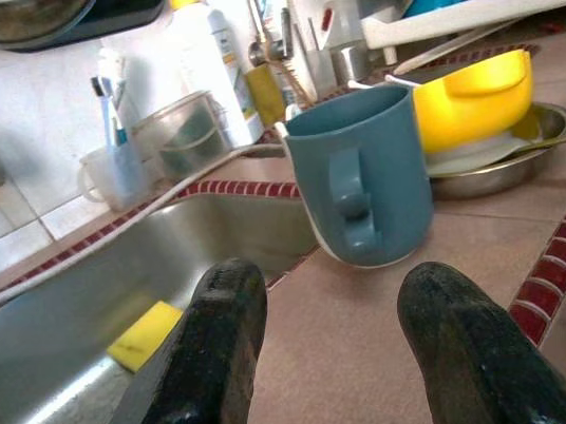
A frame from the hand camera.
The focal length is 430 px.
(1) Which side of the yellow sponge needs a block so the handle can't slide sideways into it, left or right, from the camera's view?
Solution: Right.
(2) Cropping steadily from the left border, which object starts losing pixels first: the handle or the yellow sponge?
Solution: The yellow sponge.
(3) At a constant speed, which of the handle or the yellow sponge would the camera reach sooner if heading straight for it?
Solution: The handle.
